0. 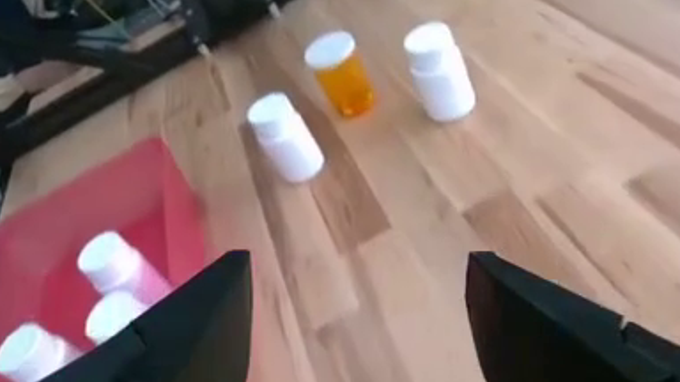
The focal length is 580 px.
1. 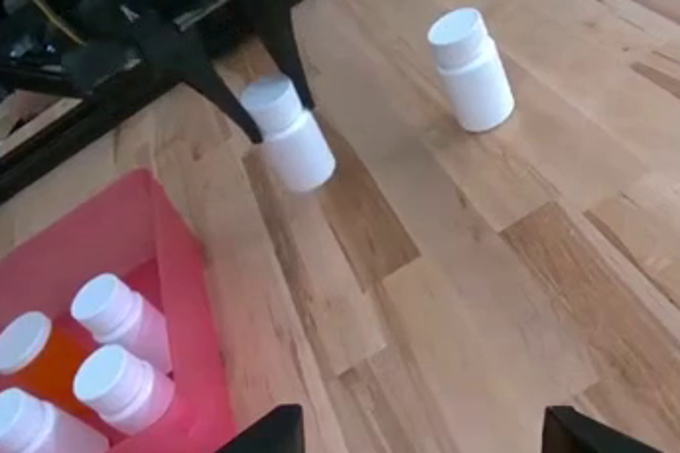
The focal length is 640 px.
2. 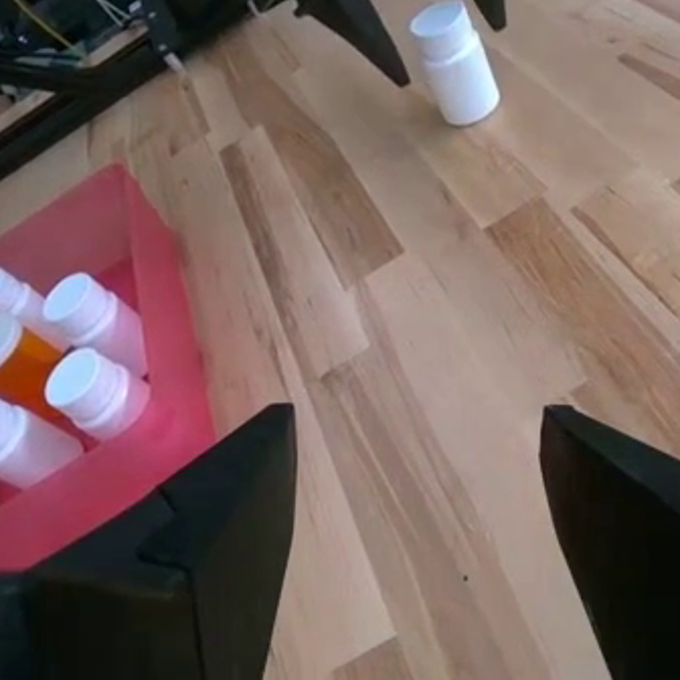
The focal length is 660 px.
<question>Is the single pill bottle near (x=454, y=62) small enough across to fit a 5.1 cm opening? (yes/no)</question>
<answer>Yes</answer>
